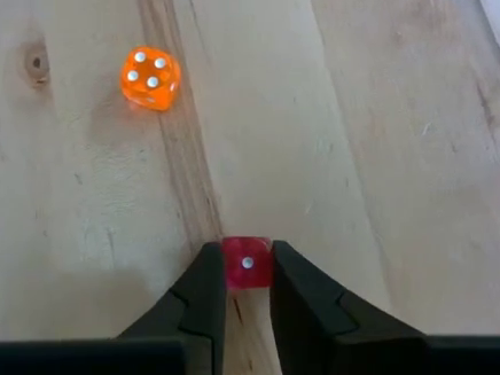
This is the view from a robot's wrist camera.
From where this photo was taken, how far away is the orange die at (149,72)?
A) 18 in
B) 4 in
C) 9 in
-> B
